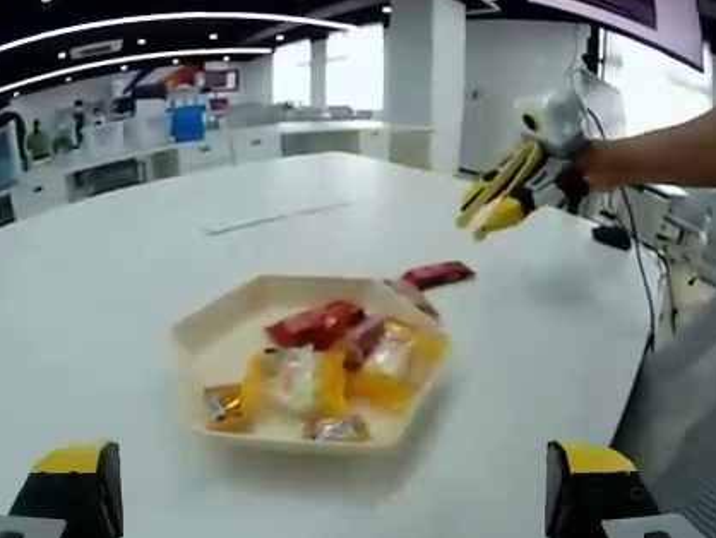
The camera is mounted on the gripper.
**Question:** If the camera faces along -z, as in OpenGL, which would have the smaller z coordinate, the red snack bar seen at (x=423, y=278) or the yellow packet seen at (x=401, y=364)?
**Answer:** the red snack bar

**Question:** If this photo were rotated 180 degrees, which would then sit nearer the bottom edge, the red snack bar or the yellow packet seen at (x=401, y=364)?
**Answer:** the red snack bar

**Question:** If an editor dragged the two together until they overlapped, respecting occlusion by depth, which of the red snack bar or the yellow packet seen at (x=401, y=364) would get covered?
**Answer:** the red snack bar

